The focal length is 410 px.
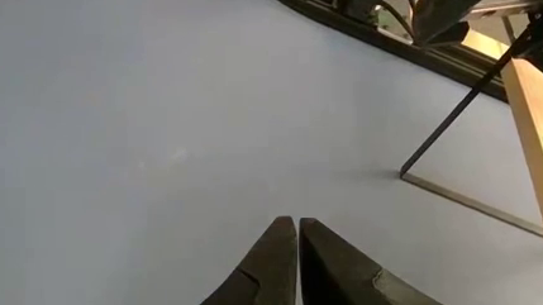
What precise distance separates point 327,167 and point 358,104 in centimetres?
11.3

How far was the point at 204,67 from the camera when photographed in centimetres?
41.7

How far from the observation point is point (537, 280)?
0.365 meters

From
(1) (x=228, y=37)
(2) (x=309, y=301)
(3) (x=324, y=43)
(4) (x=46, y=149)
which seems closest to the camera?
(2) (x=309, y=301)

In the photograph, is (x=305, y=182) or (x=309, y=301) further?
(x=305, y=182)

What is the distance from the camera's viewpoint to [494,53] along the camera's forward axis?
63.6cm

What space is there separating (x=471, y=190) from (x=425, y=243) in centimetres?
10.5

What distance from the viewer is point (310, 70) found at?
0.471 meters

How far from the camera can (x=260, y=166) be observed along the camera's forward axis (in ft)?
1.159

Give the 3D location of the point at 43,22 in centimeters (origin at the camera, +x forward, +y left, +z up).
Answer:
(38.9, 21.5, 12.3)

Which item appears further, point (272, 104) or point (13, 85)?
point (272, 104)

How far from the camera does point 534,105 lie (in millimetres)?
259

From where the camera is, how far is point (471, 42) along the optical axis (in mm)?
638

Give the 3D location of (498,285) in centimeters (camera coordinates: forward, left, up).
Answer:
(34.7, -19.3, -11.3)

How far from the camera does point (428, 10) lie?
0.182 meters

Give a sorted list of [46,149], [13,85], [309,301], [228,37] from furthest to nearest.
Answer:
[228,37], [13,85], [46,149], [309,301]

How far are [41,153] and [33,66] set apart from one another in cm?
9.6

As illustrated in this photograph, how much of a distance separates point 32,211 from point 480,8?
0.911 feet

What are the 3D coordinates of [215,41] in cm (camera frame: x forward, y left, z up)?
(45.2, 6.0, 12.0)

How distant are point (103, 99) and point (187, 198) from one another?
0.119 meters

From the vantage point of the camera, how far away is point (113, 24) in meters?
0.418

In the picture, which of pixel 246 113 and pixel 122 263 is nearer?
pixel 122 263

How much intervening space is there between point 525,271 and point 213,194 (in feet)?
0.945
